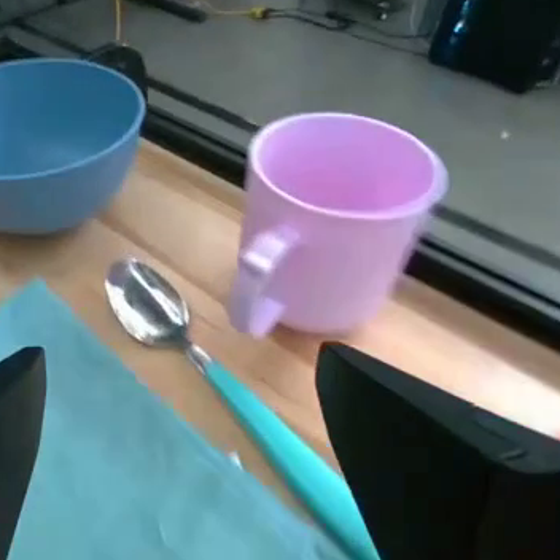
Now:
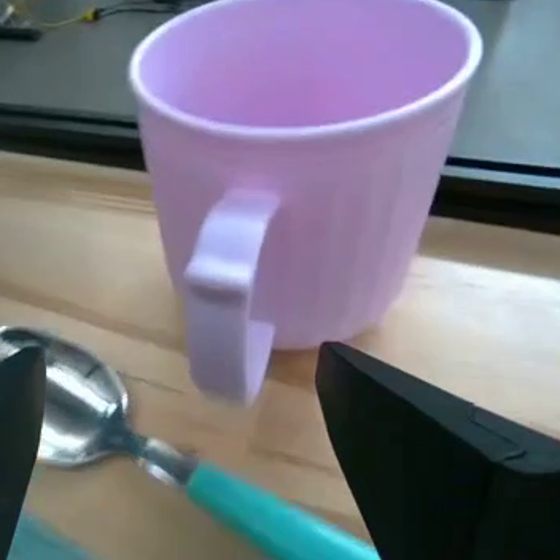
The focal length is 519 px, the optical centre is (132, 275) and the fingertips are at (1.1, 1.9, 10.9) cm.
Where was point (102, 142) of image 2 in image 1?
[221, 161]
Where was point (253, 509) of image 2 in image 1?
[238, 393]
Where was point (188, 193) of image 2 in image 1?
[260, 219]
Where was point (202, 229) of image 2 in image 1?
[256, 237]
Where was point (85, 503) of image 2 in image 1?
[147, 364]
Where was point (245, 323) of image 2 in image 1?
[264, 288]
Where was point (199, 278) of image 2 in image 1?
[247, 261]
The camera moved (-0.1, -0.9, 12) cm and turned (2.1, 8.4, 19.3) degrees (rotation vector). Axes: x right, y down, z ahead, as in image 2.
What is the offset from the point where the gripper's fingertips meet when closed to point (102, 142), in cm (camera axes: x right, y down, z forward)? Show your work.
In image 1: (221, 161)
Lens distortion: small
With the camera's turn undone = (221, 161) rotated by (-2.1, -8.4, -19.3) degrees = (106, 171)
Shift in y = 171 − 142 = 29 px
Pixels from centre = 171 − 275 = -104 px
Depth = (focal length × move down − pixels from centre × move ahead) ÷ shift = (519 × (-0.9) − (-104) × 12) ÷ 29 = (-467.1 − (-1248)) ÷ 29 = 780.9 ÷ 29 = 26.9 cm
Right of the camera = (x − centre x) × depth ÷ focal length = (102 − 132) × 26.9 ÷ 519 = -1.6 cm
Down from the camera = (y − centre y) × depth ÷ focal length = (142 − 275) × 26.9 ÷ 519 = -6.9 cm
Offset = (right, down, depth) − fingertips = (-1.6, -6.9, 26.9) − (1.1, 1.9, 10.9) = (-2.7, -8.8, 16.0) cm
If I closed now, would that point be between the fingertips? no
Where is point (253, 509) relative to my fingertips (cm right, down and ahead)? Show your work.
In image 1: (238, 393)
Lens distortion: small
With the camera's turn undone = (238, 393) rotated by (-2.1, -8.4, -19.3) degrees = (198, 381)
Shift in y = 381 − 509 = -128 px
Pixels from centre = 381 − 275 = 106 px
Depth = (focal length × move down − pixels from centre × move ahead) ÷ shift = (519 × (-0.9) − 106 × 12) ÷ (-128) = (-467.1 − 1272) ÷ (-128) = -1739.1 ÷ (-128) = 13.6 cm
Right of the camera = (x − centre x) × depth ÷ focal length = (253 − 132) × 13.6 ÷ 519 = 3.2 cm
Down from the camera = (y − centre y) × depth ÷ focal length = (509 − 275) × 13.6 ÷ 519 = 6.1 cm
Offset = (right, down, depth) − fingertips = (3.2, 6.1, 13.6) − (1.1, 1.9, 10.9) = (2.1, 4.2, 2.7) cm
If I closed now, would that point be between the fingertips? no
